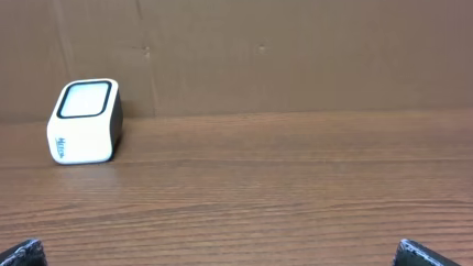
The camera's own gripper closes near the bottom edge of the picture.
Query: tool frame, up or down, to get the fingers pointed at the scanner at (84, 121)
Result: Down.
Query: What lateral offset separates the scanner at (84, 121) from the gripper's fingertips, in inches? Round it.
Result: Left by 7 inches.
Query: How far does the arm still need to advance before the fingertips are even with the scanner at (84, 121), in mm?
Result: 386 millimeters.
